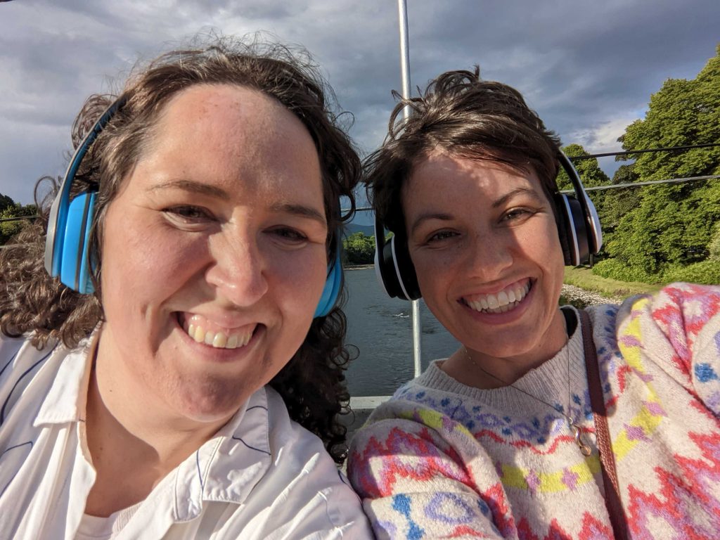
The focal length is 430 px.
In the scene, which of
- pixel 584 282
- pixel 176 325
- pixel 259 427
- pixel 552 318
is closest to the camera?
pixel 176 325

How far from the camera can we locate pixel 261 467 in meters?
1.04

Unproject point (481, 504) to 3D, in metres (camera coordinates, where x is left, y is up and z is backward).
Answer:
(-0.29, -0.56, -1.04)

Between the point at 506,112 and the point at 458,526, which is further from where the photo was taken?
the point at 506,112

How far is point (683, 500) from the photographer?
1.04 m

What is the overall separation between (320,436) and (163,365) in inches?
28.8

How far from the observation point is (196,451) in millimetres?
1067

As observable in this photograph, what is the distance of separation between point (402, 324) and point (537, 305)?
5312 millimetres

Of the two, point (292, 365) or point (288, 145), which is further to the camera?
point (292, 365)

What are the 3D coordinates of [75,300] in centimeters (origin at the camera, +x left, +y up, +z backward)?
(91, -10, -139)

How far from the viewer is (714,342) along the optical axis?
3.69ft

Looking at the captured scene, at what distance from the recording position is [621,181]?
81.3 ft

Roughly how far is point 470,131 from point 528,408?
858 millimetres

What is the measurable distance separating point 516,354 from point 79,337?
4.30ft

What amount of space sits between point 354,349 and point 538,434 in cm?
83

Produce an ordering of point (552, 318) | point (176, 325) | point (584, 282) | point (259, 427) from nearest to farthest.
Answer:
point (176, 325) → point (259, 427) → point (552, 318) → point (584, 282)

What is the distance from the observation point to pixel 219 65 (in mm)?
1160

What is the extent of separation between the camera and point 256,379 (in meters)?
1.00

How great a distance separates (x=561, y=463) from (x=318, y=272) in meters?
0.81

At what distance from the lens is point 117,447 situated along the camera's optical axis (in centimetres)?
111

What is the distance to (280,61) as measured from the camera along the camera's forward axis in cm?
125

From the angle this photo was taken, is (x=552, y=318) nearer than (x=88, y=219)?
No

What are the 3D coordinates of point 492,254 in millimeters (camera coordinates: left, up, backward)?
(-381, 45, -1246)
